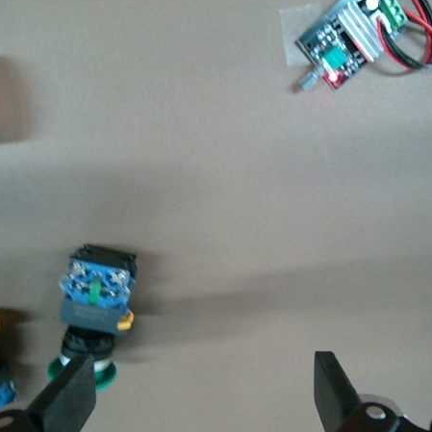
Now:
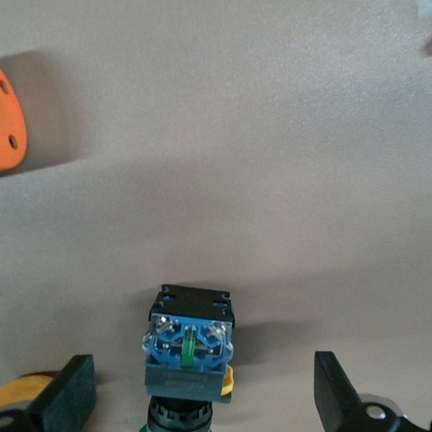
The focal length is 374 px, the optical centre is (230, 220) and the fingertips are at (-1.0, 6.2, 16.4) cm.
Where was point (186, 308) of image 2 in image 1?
[96, 258]
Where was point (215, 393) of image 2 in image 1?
[113, 326]
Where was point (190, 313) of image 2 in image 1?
[98, 261]
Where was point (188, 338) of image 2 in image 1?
[96, 281]
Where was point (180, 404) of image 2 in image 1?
[86, 333]
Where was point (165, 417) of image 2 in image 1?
[73, 342]
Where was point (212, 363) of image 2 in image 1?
[113, 302]
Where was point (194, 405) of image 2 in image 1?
[97, 335]
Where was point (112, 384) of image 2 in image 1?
[39, 322]
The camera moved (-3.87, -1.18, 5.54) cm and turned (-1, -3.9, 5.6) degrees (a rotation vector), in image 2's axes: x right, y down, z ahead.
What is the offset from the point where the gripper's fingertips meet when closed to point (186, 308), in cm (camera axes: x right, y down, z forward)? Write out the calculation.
Match in image 1: (96, 258)
Lens distortion: small
Without the rotation = (96, 258) rotated by (1, 3.9, -5.6) degrees = (128, 262)
Disparity in x = 128 - 186 = -58 px
Pixels from centre = 128 - 230 = -102 px
Depth = (focal length * move right - pixels from centre * move ahead) / disparity = (374 * (-3.87) - (-102) * 5.54) / (-58) = (-1447.38 - (-565.08)) / (-58) = -882.3 / (-58) = 15.2 cm
Right of the camera = (x - centre x) * depth / focal length = (186 - 230) * 15.2 / 374 = -1.8 cm
Down from the camera = (y - centre y) * depth / focal length = (308 - 220) * 15.2 / 374 = 3.6 cm
Offset = (right, down, depth) - fingertips = (-1.8, 3.6, 15.2) - (-1.0, 6.2, 16.4) = (-0.8, -2.6, -1.2) cm
Between the fingers? no
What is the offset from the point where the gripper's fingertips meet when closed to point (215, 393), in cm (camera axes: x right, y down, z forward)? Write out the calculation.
Match in image 1: (113, 326)
Lens distortion: small
Without the rotation = (113, 326) rotated by (1, 3.9, -5.6) degrees = (151, 327)
Disparity in y = 327 - 393 = -66 px
Pixels from centre = 327 - 220 = 107 px
Depth = (focal length * move down - pixels from centre * move ahead) / disparity = (374 * (-1.18) - 107 * 5.54) / (-66) = (-441.32 - 592.78) / (-66) = -1034.1 / (-66) = 15.7 cm
Right of the camera = (x - centre x) * depth / focal length = (215 - 230) * 15.7 / 374 = -0.6 cm
Down from the camera = (y - centre y) * depth / focal length = (393 - 220) * 15.7 / 374 = 7.3 cm
Offset = (right, down, depth) - fingertips = (-0.6, 7.3, 15.7) - (-1.0, 6.2, 16.4) = (0.4, 1.1, -0.7) cm
Between the fingers? yes
